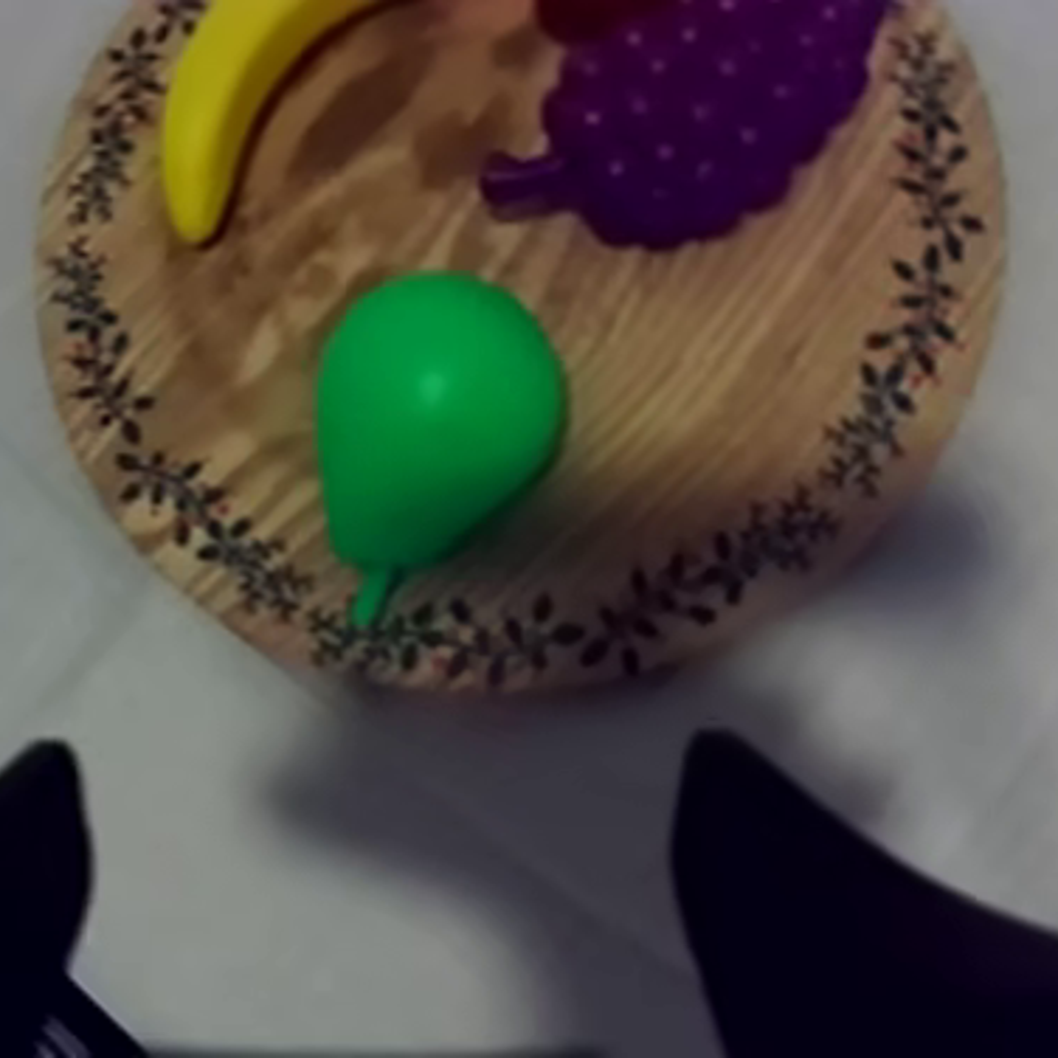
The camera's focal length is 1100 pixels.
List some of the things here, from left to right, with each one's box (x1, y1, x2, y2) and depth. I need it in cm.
1. round wooden board: [37, 0, 1005, 689]; 28.4 cm
2. yellow toy banana: [163, 0, 383, 245]; 30.8 cm
3. green toy pear: [318, 273, 568, 627]; 25.5 cm
4. purple toy grapes: [481, 0, 892, 250]; 25.5 cm

